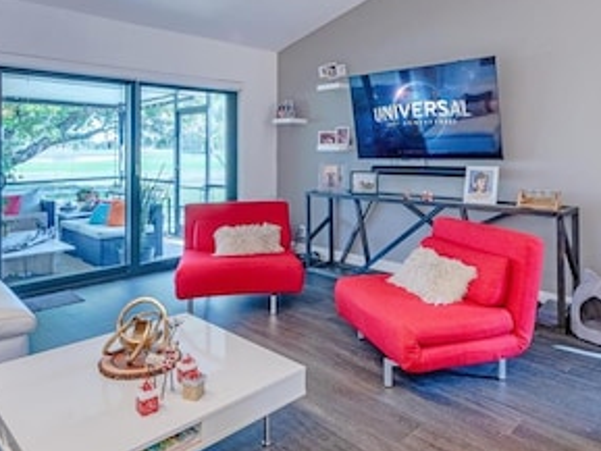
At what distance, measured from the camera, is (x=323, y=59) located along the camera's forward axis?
16.0 ft

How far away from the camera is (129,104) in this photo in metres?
4.45

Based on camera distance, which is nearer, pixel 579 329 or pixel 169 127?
pixel 579 329

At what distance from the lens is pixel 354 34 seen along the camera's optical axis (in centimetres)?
452

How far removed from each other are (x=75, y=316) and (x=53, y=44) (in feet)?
6.97

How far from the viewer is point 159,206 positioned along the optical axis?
4.92 meters

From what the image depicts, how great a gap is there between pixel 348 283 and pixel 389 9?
8.70ft

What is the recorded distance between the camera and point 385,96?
13.8 ft

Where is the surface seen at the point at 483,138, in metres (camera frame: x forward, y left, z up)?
(3.70, -1.46, 0.72)

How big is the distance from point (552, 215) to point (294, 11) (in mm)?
2912

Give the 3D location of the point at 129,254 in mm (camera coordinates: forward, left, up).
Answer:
(4739, 1596, -216)

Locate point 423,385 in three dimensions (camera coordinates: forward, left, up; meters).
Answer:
(2.70, -0.66, -0.81)

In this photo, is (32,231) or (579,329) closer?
(579,329)

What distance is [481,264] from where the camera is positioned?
111 inches

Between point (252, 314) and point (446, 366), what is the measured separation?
1.63m

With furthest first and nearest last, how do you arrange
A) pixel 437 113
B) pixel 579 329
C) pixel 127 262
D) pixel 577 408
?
pixel 127 262 → pixel 437 113 → pixel 579 329 → pixel 577 408

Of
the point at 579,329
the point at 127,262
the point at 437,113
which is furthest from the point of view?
the point at 127,262

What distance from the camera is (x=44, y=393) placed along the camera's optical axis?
1977 mm

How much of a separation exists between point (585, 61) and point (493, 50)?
2.23 feet

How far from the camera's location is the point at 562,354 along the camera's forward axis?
3027 mm

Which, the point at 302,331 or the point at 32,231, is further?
the point at 32,231

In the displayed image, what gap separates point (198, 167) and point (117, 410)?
3579mm

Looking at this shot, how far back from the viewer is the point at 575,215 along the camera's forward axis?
10.9 feet
